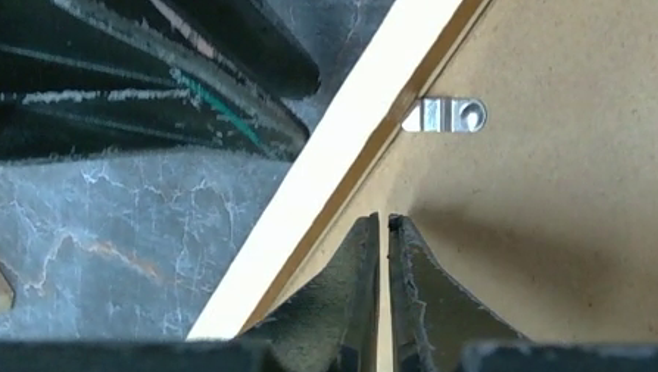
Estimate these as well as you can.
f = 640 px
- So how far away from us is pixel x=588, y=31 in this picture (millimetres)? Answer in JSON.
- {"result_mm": 123}
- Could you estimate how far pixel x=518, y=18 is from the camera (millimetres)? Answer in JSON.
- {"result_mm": 133}
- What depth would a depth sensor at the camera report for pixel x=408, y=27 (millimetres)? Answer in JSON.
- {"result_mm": 141}
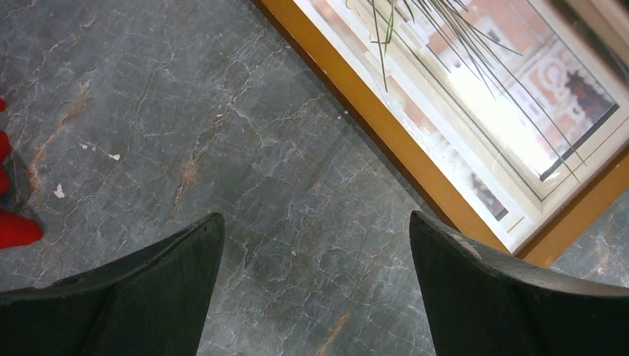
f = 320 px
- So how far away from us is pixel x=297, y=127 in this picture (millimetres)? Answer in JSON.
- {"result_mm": 261}
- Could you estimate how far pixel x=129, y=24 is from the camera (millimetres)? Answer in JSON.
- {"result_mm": 254}
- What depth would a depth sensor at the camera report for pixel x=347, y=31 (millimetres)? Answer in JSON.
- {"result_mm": 260}
